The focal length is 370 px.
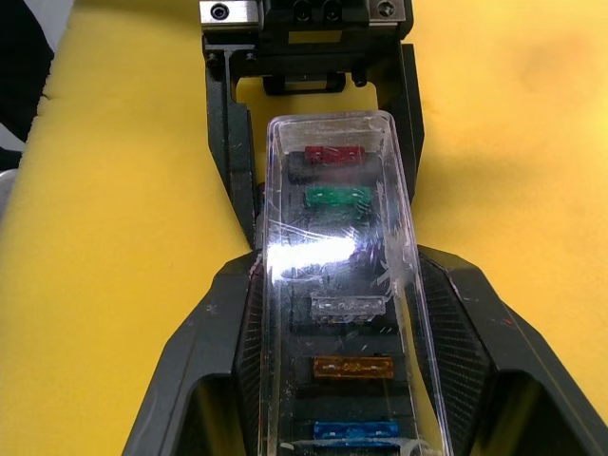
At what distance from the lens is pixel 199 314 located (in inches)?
2.71

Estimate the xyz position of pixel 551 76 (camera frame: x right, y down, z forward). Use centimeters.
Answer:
(11.7, -7.2, 17.3)

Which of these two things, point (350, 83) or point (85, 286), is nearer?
point (85, 286)

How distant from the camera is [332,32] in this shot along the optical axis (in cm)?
12.4

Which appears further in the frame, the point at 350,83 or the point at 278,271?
the point at 350,83

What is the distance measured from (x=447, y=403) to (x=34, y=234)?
5.62 inches

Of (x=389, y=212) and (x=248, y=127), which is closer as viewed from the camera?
(x=389, y=212)

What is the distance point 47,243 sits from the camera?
0.130 meters

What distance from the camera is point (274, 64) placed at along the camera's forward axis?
13.9 cm

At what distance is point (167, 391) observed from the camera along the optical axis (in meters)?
0.056

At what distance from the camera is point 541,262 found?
132 mm

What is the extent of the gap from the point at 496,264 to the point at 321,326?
8.0 centimetres

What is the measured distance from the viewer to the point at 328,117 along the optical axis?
10.6 cm

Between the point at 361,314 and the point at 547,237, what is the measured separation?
0.308ft

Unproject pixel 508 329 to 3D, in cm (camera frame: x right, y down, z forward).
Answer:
(3.5, 1.8, 6.3)

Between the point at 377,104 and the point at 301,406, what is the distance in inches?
4.75

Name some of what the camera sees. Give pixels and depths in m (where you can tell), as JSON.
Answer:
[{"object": "clear cover", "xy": [332, 257]}, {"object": "small fuses", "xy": [338, 199], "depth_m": 0.101}]

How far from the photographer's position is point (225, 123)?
126 millimetres
